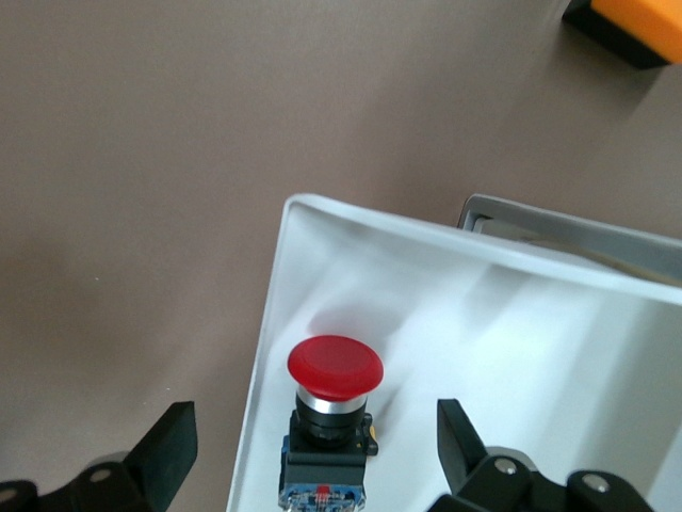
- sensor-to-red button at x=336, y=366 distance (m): 0.17
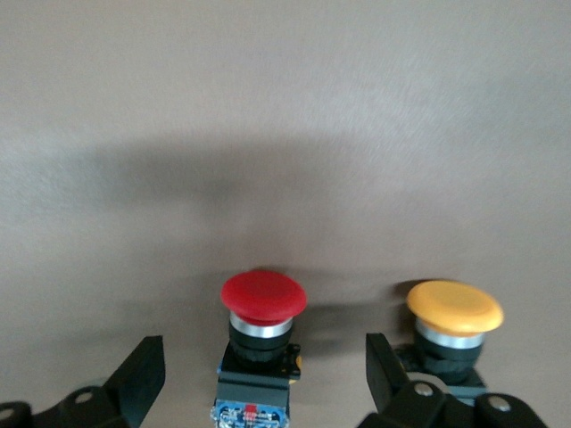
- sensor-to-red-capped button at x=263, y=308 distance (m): 0.15
